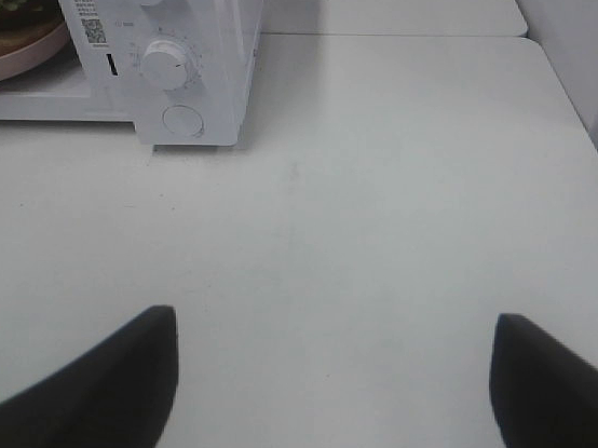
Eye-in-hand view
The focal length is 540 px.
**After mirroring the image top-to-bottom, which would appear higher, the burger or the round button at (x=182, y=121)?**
The round button

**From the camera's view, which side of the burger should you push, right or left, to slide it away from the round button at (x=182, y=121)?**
Right

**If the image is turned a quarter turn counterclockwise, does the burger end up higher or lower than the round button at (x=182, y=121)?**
Lower

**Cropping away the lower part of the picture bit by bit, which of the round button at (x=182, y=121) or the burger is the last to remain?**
The burger

